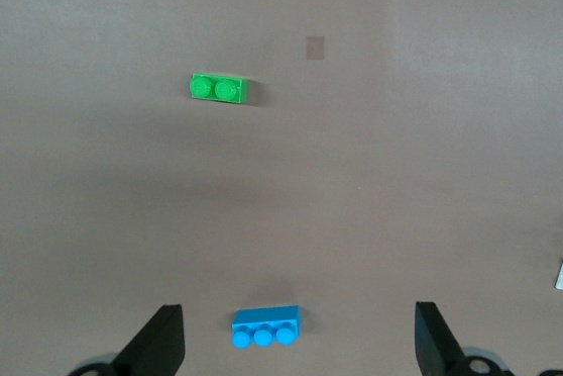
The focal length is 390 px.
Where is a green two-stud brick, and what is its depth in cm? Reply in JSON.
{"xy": [209, 87], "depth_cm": 48.7}
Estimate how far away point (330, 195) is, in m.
0.562
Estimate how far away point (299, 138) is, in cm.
54.6
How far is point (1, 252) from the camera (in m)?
0.587
